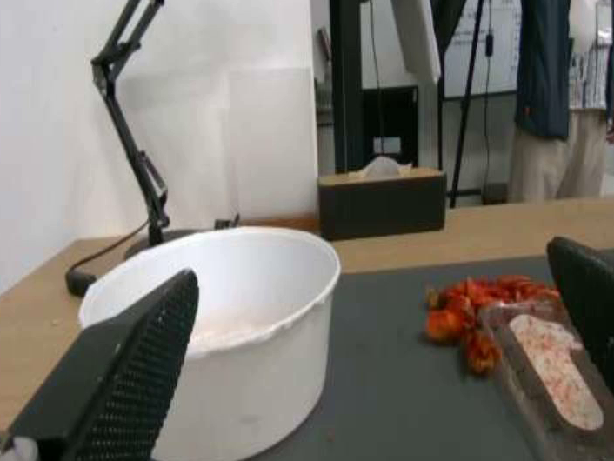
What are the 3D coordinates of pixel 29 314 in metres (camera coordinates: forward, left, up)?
(0.626, 0.395, -0.090)

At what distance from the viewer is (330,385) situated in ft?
1.374

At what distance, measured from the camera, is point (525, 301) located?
1.562 feet

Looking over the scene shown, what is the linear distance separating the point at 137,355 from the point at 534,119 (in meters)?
1.693

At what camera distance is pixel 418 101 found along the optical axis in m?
2.959

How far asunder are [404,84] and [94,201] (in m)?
2.413

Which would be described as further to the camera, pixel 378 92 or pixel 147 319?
pixel 378 92

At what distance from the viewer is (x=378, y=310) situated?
1.767ft

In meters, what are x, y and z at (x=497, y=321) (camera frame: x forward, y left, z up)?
(0.446, -0.207, -0.074)

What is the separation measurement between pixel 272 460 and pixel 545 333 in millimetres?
283

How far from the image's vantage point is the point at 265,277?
1.638ft

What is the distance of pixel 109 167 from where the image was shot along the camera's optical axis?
2.775 feet

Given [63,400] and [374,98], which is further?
[374,98]

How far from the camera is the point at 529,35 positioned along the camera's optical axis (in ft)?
4.831

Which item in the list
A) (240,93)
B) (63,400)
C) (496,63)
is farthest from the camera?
(496,63)

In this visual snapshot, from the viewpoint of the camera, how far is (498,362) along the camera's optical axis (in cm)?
39.5

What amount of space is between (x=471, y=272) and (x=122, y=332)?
1.914 ft

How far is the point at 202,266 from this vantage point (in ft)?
1.635

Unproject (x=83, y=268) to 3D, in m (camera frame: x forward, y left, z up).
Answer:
(0.758, 0.386, -0.049)

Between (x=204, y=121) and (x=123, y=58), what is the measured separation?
0.179 m

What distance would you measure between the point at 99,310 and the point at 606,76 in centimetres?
172.5

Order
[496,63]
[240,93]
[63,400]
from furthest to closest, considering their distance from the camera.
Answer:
[496,63] → [240,93] → [63,400]

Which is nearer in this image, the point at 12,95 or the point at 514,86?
the point at 12,95
